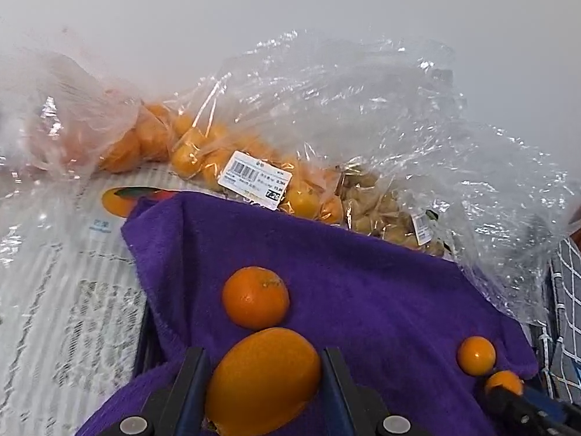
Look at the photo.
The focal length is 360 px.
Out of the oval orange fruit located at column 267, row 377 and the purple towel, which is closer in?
The oval orange fruit
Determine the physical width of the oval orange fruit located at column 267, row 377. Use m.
Around 0.041 m
